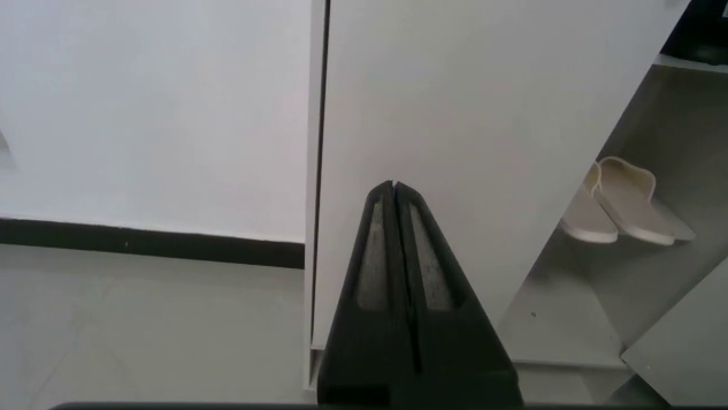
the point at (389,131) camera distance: 11.2 in
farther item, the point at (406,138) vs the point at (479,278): the point at (479,278)
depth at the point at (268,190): 26.1 in
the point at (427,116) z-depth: 11.0 in
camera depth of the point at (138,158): 24.6 in
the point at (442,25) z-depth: 9.4 in
